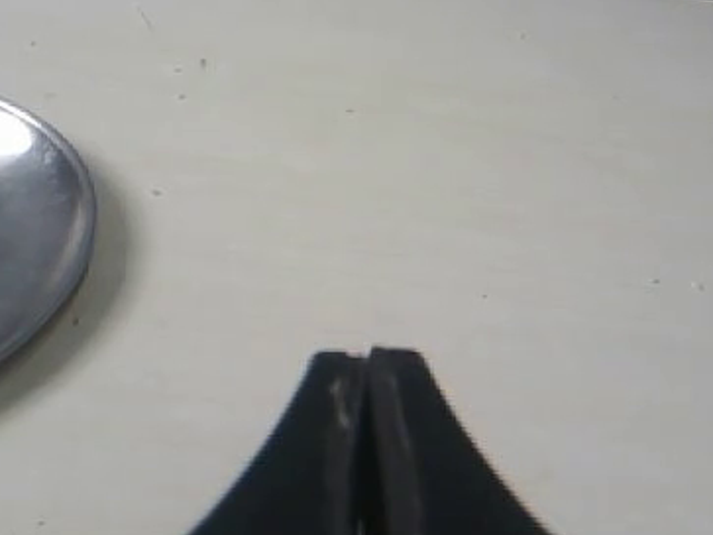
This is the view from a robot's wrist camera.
[request] If you measured from the camera, would the point at column 293, row 494 or the point at column 488, row 219 be closer?
[a] the point at column 293, row 494
[b] the point at column 488, row 219
[reply] a
[request] If I'm looking through this camera, how far away is the point at column 46, row 311?
[a] 1310 mm
[b] 542 mm
[c] 843 mm
[d] 349 mm
[reply] d
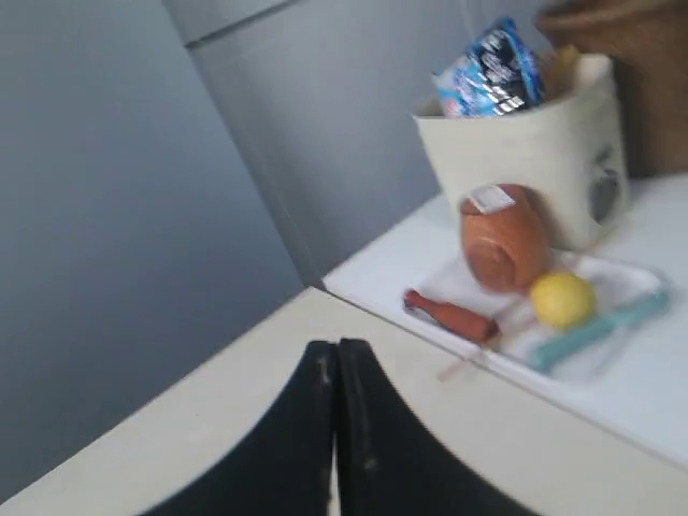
[request] If you measured from the camera, would the point at column 119, row 274 or the point at column 648, row 170 be closer?
[a] the point at column 119, row 274
[b] the point at column 648, row 170
[reply] b
[request] If I'm looking through this camera, how far away is the point at column 331, row 388?
[a] 133 mm
[b] 275 mm
[c] 92 mm
[d] 191 mm
[reply] c
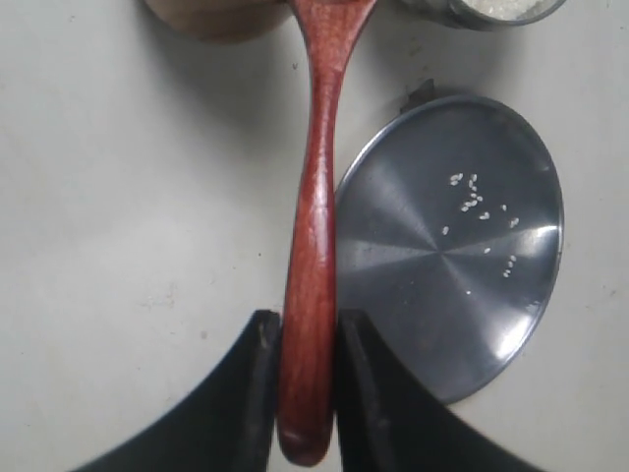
[request] If you measured from the camera, would the point at column 199, row 25 or the point at column 428, row 217 be closer?
[a] the point at column 428, row 217
[b] the point at column 199, row 25
[reply] b
[request] If I'm looking through this camera, how far away is the point at column 519, row 270?
[a] 231 mm
[b] 352 mm
[c] 151 mm
[reply] b
